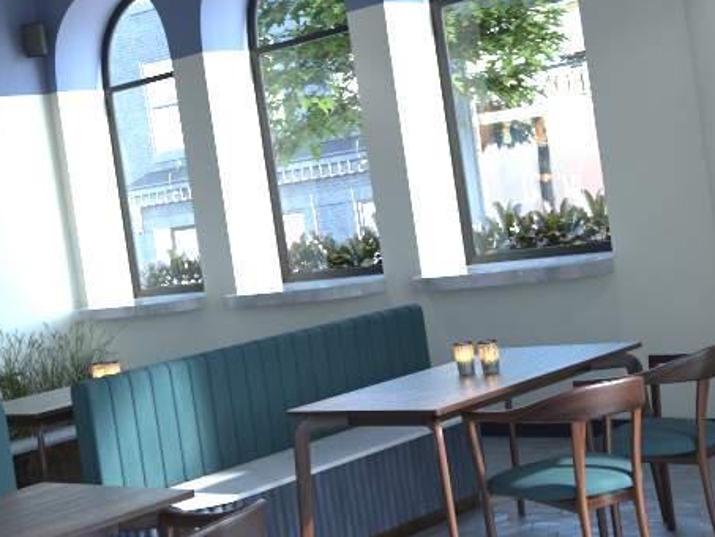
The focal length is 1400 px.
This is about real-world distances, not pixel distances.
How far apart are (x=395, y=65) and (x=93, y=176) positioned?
323 cm

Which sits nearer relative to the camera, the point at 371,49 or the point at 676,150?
the point at 676,150

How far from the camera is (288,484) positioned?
5626 millimetres

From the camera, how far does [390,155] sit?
8712mm

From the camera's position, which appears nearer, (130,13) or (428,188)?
(428,188)

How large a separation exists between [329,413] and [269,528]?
680 millimetres

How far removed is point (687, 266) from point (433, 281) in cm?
145

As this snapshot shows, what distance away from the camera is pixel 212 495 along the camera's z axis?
5.40 m

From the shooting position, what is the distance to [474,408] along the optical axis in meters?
5.25

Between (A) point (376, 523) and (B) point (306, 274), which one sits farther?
(B) point (306, 274)

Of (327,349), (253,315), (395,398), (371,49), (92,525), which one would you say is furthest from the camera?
(253,315)

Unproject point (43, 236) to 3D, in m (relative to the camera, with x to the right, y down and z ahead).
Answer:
(-2.40, -0.25, 10.55)

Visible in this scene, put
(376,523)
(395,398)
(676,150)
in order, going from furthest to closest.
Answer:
(676,150) > (376,523) > (395,398)

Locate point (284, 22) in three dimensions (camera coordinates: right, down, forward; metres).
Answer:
(-0.51, -1.71, 9.77)

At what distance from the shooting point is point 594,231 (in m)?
8.48

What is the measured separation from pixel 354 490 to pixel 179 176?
203 inches

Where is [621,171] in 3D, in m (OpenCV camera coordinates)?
(1.41, -0.53, 7.76)

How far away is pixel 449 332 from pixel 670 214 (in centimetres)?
162

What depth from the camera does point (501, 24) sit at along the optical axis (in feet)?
28.5

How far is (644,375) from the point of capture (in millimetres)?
5239

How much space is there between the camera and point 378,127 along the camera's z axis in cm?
874

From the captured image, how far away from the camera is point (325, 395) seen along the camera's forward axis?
6445 mm

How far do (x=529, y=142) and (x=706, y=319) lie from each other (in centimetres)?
170
